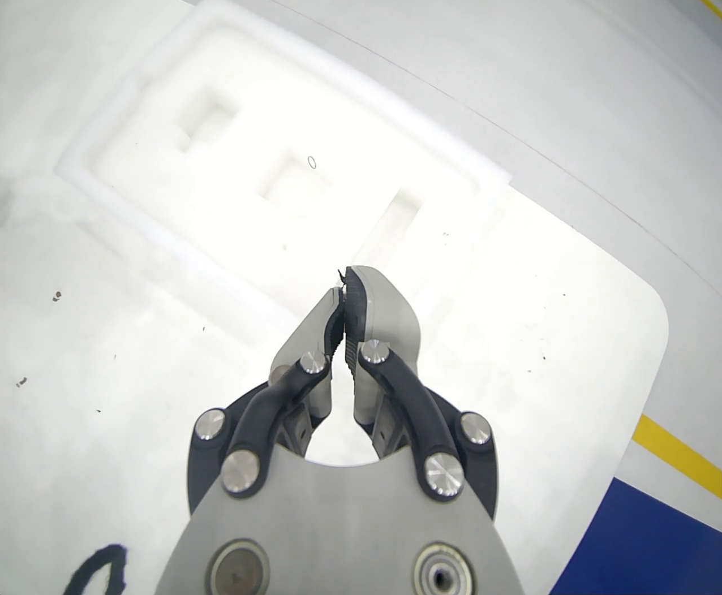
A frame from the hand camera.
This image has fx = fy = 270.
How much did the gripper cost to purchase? The photo cannot show that.
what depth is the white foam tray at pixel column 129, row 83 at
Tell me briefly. Around 198 mm.
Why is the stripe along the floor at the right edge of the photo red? It is yellow, not red.
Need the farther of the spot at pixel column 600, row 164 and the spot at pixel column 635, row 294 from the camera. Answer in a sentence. The spot at pixel column 600, row 164 is more distant.
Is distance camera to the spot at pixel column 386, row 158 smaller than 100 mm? No
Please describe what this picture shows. A grey and black robotic gripper is positioned over a white surface on which a white tray with recessed areas lies.
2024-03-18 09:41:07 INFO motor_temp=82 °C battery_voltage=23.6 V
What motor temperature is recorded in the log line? The recorded motor temperature is 82 °C.
